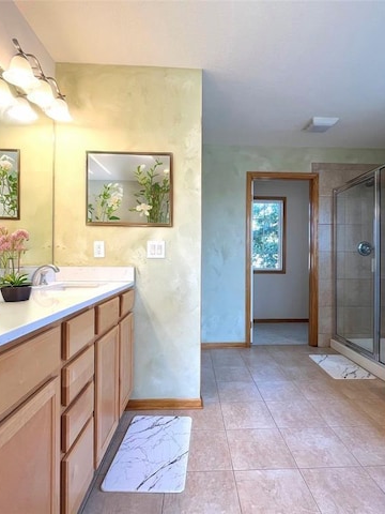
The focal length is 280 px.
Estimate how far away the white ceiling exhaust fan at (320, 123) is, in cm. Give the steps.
Edges: (302, 129), (339, 119)
Physical size ≈ 36.2 cm
Apparent size = √((339 − 302)² + (129 − 119)²) = 38 px
Depth = focal length × physical size / apparent size = 280 × 36.2 / 38 = 266.7 cm
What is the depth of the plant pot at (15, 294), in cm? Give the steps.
Edges: (0, 292), (31, 291)
Physical size ≈ 12.3 cm
Apparent size = √((31 − 0)² + (292 − 291)²) = 31 px
Depth = focal length × physical size / apparent size = 280 × 12.3 / 31 = 111.1 cm
